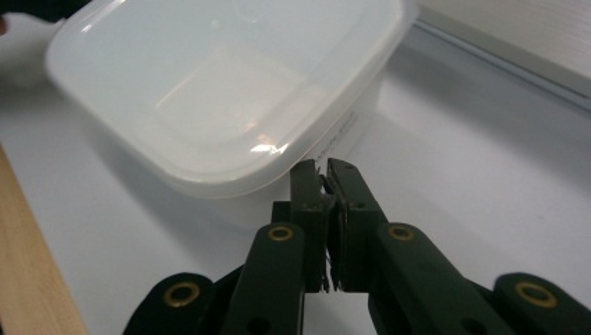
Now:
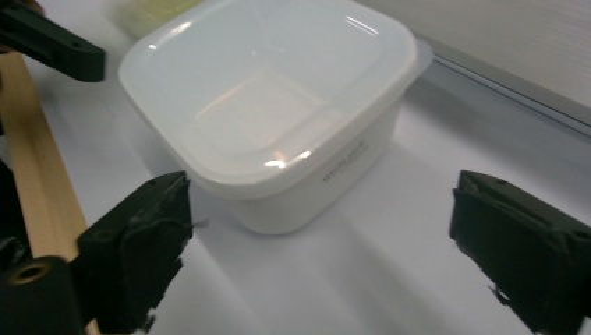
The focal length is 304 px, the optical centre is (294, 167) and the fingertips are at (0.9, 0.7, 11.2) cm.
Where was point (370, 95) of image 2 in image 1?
[350, 64]
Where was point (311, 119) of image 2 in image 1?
[293, 95]
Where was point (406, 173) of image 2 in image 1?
[391, 147]
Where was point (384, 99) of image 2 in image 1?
[368, 70]
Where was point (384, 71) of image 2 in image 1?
[364, 36]
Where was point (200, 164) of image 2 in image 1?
[170, 162]
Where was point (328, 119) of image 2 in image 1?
[311, 96]
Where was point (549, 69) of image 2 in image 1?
[537, 31]
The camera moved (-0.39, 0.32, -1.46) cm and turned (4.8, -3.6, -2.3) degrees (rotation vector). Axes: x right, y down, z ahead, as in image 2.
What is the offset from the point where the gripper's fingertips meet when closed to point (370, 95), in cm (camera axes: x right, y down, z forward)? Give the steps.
In image 1: (350, 64)
Lens distortion: small
Without the rotation = (350, 64) rotated by (-4.8, 3.6, 2.3) degrees = (372, 93)
Shift in x = 372 - 370 = 2 px, too small to triangulate
Estimated depth ≈ 12.0 cm
Right of the camera = (x - centre x) × depth / focal length = (370 - 294) × 12.0 / 304 = 3.0 cm
Down from the camera = (y - centre y) × depth / focal length = (95 - 167) × 12.0 / 304 = -2.8 cm
From the fingertips = (right, down, depth) - fingertips = (3.0, -2.8, 12.0) - (0.9, 0.7, 11.2) = (2.1, -3.5, 0.8) cm
Would closing now pinch that exact spot? no
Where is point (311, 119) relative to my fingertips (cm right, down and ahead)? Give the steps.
In image 1: (293, 95)
Lens distortion: small
Without the rotation = (293, 95) rotated by (-4.8, 3.6, 2.3) degrees = (314, 122)
Shift in x = 314 - 311 = 3 px, too small to triangulate
Estimated depth ≈ 11.7 cm
Right of the camera = (x - centre x) × depth / focal length = (311 - 294) × 11.7 / 304 = 0.7 cm
Down from the camera = (y - centre y) × depth / focal length = (119 - 167) × 11.7 / 304 = -1.8 cm
From the fingertips = (right, down, depth) - fingertips = (0.7, -1.8, 11.7) - (0.9, 0.7, 11.2) = (-0.2, -2.5, 0.5) cm
Would closing now pinch that exact spot? no
